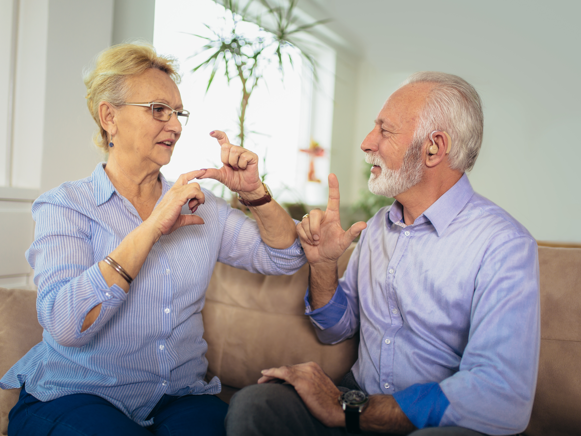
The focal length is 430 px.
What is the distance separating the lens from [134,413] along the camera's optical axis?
3.82 ft

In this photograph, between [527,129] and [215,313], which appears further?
[527,129]

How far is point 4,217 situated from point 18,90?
0.66 m

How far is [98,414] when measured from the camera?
3.39 ft

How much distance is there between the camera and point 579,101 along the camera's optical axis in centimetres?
413

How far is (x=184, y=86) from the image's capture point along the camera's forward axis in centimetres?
333

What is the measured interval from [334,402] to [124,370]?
1.88ft

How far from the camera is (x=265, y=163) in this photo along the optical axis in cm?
450

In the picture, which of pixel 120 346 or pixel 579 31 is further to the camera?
pixel 579 31

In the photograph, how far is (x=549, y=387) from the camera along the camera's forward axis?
1.27m

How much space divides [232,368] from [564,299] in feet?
3.72

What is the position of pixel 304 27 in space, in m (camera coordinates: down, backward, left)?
(-1.13, -2.54, -0.08)

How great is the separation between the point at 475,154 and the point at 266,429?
95cm

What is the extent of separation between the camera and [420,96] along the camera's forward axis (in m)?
1.25

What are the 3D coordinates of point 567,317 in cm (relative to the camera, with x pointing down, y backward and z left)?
(30, -130, -83)

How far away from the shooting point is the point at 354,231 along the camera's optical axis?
1207mm

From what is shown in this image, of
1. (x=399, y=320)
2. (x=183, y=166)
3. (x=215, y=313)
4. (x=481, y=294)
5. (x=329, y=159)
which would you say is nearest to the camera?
(x=481, y=294)

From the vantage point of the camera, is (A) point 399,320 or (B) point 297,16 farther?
(B) point 297,16

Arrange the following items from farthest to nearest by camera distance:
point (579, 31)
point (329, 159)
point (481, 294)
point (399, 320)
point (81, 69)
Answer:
point (329, 159)
point (579, 31)
point (81, 69)
point (399, 320)
point (481, 294)

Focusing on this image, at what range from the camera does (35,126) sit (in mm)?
2089

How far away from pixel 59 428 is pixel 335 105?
5.03 metres

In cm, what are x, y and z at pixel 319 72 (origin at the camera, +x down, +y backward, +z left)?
(-185, -545, -38)

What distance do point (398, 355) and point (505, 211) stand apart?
19.2 inches
